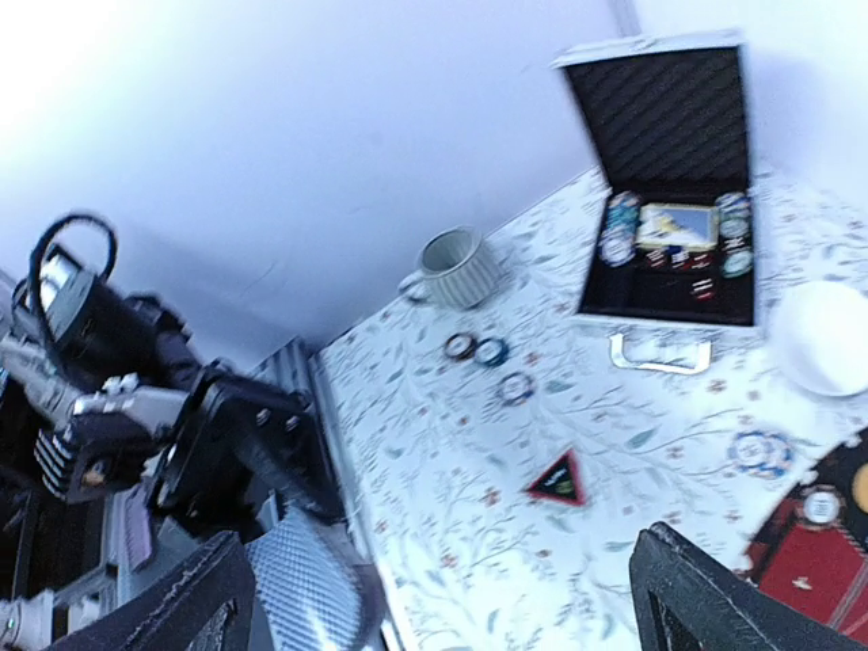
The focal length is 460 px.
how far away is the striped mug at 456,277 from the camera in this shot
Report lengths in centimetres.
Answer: Looks like 55.5 centimetres.
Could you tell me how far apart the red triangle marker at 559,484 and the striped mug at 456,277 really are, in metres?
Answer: About 0.270 metres.
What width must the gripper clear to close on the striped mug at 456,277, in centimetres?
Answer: roughly 11.2 centimetres
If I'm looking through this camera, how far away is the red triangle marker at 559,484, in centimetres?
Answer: I'd say 40.8 centimetres.
